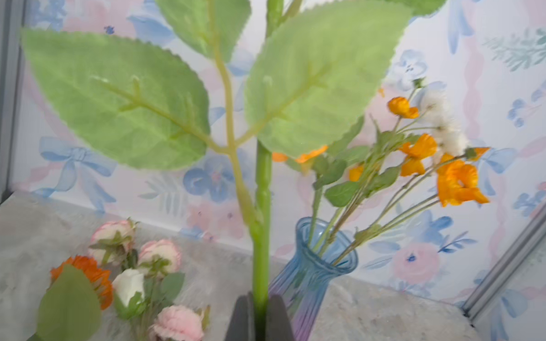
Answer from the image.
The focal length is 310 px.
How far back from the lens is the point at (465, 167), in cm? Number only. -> 43.9
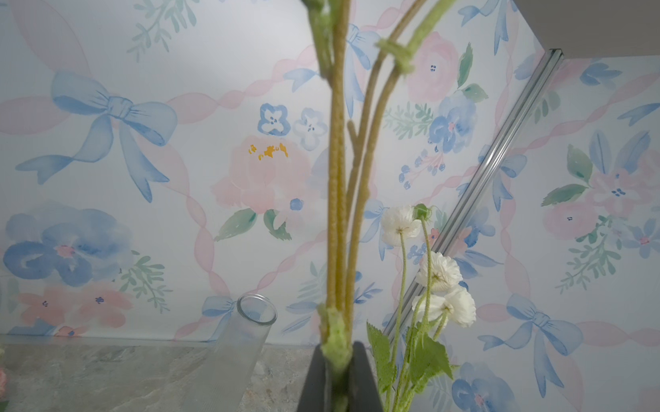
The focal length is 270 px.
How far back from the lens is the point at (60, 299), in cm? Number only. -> 45.5
